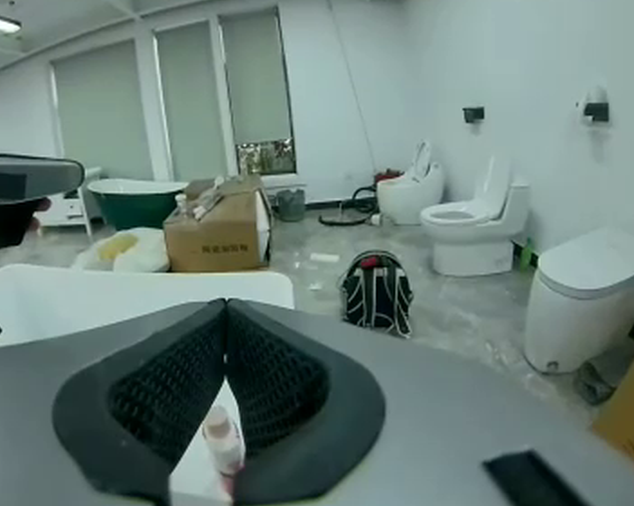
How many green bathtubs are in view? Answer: Just one
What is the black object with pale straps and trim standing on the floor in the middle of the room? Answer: It is a backpack.
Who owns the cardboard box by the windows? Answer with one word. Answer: Unknown
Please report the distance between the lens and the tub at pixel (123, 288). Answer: 96 centimetres
